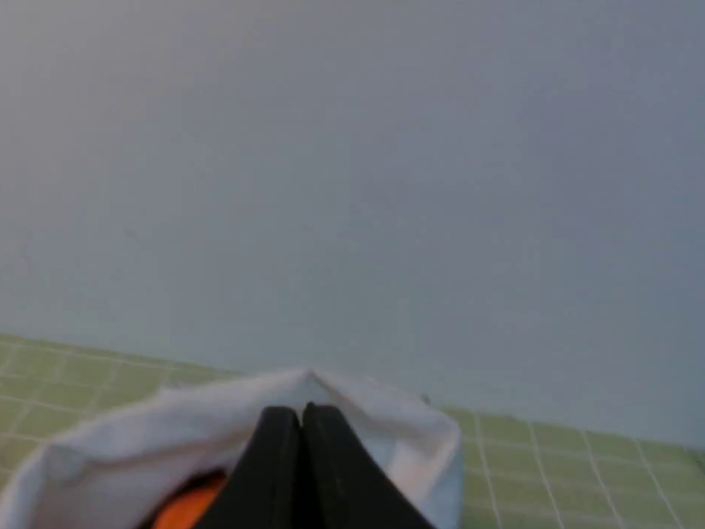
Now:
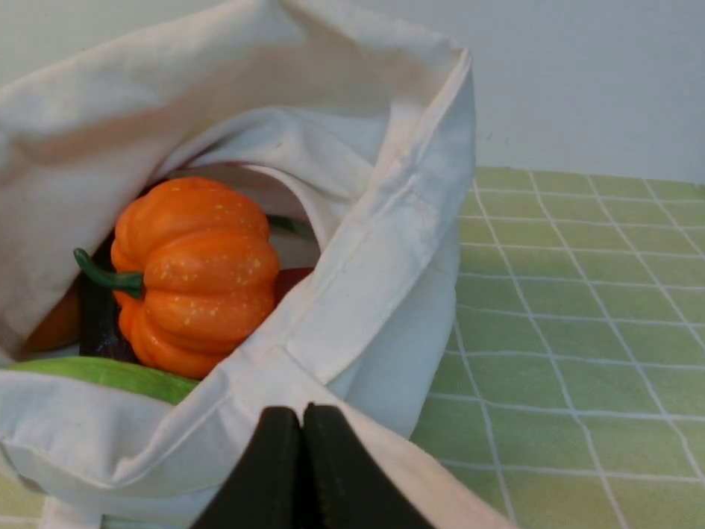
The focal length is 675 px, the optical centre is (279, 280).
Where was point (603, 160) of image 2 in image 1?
[597, 415]
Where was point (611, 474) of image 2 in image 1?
out of view
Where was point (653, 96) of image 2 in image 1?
[641, 368]
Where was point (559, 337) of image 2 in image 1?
out of view
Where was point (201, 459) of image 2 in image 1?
out of view
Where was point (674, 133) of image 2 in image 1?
[661, 400]
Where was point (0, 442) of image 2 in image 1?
out of view
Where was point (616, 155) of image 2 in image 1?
[609, 413]
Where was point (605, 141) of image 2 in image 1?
[598, 400]
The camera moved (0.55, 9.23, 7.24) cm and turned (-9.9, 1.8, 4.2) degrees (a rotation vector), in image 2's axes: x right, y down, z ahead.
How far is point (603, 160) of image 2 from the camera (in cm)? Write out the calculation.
Match in image 1: (597, 415)
Lens distortion: small
With the camera's turn undone = (597, 415) rotated by (9.9, -1.8, -4.2) degrees = (571, 274)
Parallax in y = 274 - 160 = 114 px
Pixels from centre = 274 - 280 = -6 px
Depth = (focal length * move down - pixels from centre * move ahead) / parallax = (675 * 9.23 - (-6) * 7.24) / 114 = (6230.25 - (-43.44)) / 114 = 6273.69 / 114 = 55.0 cm
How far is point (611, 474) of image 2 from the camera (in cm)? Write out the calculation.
Match in image 1: out of view, so can't triangulate
Depth ≈ 30.7 cm
